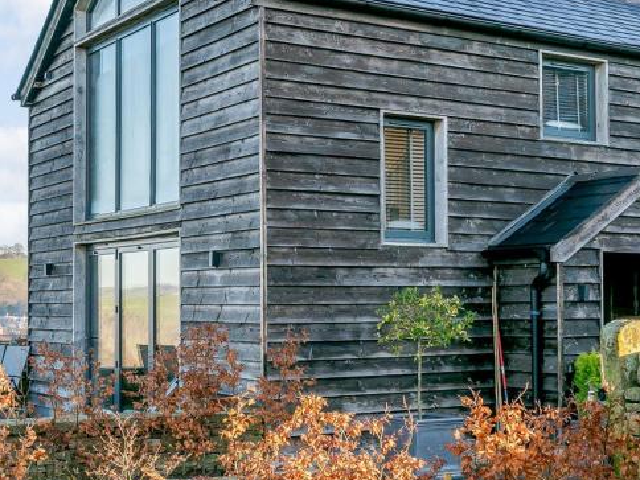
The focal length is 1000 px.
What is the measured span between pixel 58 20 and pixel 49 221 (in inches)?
119

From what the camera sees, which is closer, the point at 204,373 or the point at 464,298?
the point at 204,373

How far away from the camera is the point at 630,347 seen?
7734mm

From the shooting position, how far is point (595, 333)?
465 inches

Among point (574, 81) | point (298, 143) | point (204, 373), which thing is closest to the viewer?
point (204, 373)

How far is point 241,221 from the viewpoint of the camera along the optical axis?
10.8 meters

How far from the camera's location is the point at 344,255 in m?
11.0

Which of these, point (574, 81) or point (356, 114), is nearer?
point (356, 114)

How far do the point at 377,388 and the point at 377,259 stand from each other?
1414mm

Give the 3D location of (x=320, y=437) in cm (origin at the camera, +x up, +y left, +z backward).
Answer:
(-119, 0, -607)

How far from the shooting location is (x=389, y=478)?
6162mm

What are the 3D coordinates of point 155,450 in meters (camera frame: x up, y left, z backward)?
(-1.59, 1.24, -7.51)

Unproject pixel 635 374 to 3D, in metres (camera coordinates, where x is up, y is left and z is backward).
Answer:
(-1.01, -2.34, -7.62)

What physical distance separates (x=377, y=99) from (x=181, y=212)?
2.68 meters

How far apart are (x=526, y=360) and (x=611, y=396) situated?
413 centimetres

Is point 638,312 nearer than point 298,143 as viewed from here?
No

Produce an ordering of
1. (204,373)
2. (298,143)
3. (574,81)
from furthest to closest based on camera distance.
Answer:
1. (574,81)
2. (298,143)
3. (204,373)

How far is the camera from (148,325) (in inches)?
504

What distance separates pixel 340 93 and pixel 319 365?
9.81 ft

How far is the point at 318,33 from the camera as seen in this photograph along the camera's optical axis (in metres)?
11.0

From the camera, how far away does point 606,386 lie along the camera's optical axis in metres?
7.77

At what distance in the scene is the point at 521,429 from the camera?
6.73m

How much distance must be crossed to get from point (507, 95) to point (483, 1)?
4.61 ft
